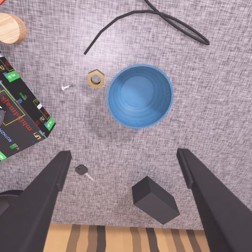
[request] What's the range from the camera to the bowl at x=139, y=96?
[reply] 12.5 inches.
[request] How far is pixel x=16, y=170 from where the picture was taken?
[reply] 14.8 inches.
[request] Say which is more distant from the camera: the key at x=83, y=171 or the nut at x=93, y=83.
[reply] The key.
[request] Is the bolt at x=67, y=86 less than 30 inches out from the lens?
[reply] Yes.
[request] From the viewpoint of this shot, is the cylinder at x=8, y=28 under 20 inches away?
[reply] Yes.
